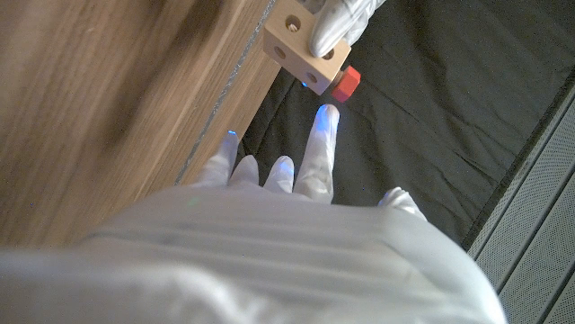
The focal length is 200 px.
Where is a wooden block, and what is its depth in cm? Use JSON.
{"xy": [299, 47], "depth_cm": 15.4}
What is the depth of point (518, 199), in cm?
117.4
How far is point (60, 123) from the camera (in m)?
0.16
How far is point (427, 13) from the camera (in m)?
0.61
